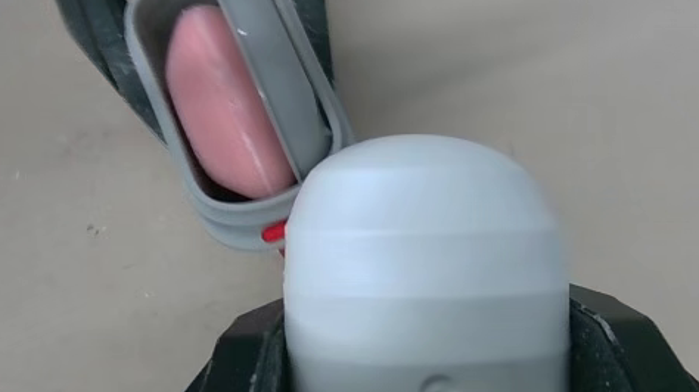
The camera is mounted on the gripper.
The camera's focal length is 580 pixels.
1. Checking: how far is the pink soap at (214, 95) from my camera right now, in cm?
12.6
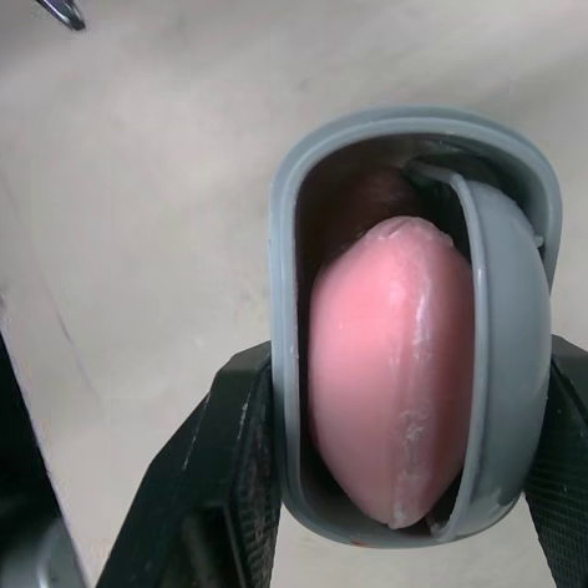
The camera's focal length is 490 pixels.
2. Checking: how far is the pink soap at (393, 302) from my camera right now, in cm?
6.1
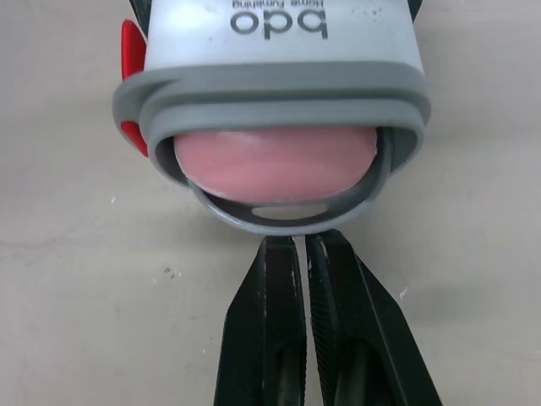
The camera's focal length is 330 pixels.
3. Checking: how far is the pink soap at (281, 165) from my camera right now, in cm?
6.5
